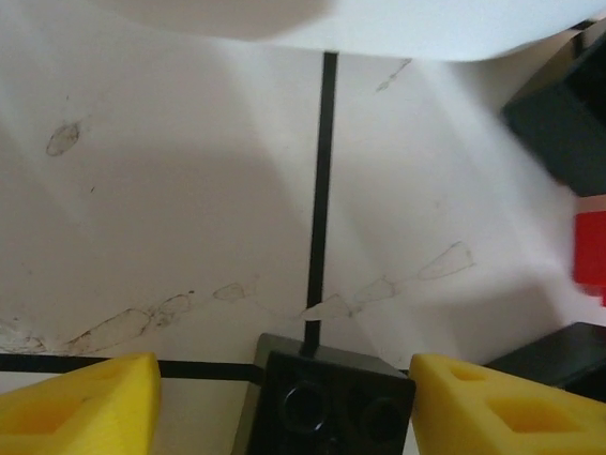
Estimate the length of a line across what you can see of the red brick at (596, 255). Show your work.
Actual span ~ 2.2 cm
Edges: (596, 211), (596, 294)
Apparent span = 294 - 211 = 83 px
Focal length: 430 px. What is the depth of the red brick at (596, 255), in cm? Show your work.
Distance = focal length * actual span / apparent span = 430 * 2.2 / 83 = 11.4 cm
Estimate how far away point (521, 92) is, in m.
0.107
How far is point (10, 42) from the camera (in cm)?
9.8
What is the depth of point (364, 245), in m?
0.106
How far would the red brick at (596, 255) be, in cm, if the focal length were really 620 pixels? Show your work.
Distance = focal length * actual span / apparent span = 620 * 2.2 / 83 = 16.4 cm
